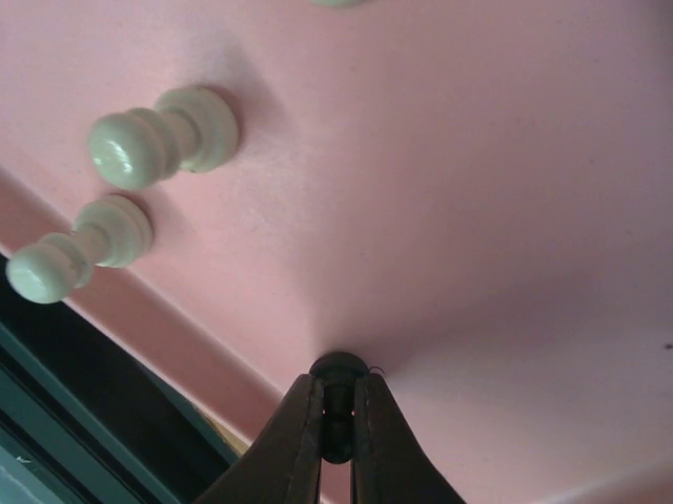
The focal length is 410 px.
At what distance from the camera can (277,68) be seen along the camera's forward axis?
75 mm

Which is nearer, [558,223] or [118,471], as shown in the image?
[558,223]

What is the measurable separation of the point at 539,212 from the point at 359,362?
0.170 feet

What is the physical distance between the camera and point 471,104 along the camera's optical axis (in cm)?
7.1

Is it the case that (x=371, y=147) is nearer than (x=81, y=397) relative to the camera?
Yes

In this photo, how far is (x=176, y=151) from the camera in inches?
2.60

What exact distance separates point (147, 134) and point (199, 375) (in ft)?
0.209

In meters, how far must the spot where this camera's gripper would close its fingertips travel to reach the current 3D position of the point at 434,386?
0.023

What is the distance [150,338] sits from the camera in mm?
100

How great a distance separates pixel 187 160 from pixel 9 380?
129 millimetres

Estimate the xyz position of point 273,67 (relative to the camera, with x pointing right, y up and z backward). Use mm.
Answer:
(-12, 34, -75)

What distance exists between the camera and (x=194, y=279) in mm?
100

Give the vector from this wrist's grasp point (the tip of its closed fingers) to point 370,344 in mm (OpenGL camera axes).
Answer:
(7, 12, -2)

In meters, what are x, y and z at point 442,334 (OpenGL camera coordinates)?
(0.023, -0.019, -0.092)

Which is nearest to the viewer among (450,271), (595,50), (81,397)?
(595,50)

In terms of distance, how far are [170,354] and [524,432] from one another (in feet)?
0.288

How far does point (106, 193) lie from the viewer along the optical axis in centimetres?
9.5

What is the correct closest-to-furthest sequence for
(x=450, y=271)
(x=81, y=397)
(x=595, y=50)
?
(x=595, y=50)
(x=450, y=271)
(x=81, y=397)

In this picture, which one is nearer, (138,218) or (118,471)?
(138,218)

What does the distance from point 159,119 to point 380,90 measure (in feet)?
0.123

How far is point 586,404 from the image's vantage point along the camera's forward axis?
91mm

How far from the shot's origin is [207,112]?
0.075 metres

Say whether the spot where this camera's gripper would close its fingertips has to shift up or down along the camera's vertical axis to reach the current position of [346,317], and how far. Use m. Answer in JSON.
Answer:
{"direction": "up", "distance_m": 0.019}

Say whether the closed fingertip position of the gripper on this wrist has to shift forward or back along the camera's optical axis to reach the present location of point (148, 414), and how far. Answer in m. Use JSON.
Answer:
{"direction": "forward", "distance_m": 0.051}

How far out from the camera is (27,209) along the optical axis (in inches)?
3.84

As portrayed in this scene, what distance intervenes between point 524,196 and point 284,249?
5.0 centimetres

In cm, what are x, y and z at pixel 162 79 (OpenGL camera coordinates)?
(-3.4, 3.4, -8.0)
